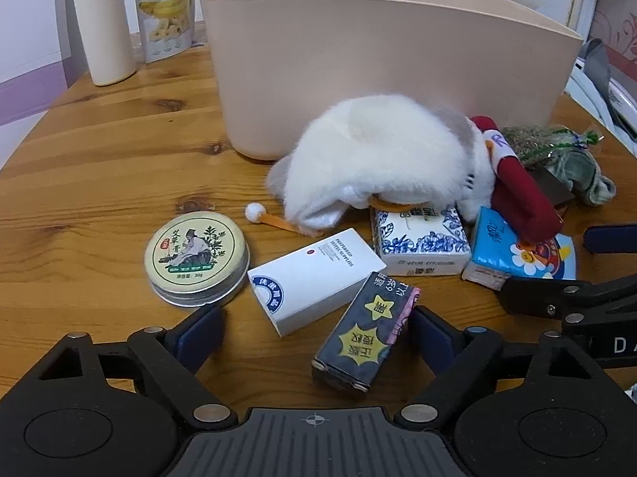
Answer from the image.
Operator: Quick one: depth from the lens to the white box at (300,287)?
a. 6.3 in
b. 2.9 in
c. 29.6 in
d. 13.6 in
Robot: a
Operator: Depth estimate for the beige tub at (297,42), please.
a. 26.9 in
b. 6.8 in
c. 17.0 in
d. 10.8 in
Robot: b
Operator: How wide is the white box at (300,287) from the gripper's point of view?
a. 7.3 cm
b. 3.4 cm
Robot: b
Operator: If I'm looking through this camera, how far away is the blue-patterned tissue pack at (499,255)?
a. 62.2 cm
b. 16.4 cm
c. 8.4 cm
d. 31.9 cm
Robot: b
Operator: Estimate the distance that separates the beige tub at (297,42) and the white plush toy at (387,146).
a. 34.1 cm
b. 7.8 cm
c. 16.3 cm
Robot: b
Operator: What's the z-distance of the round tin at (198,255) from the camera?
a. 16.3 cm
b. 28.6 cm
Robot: a
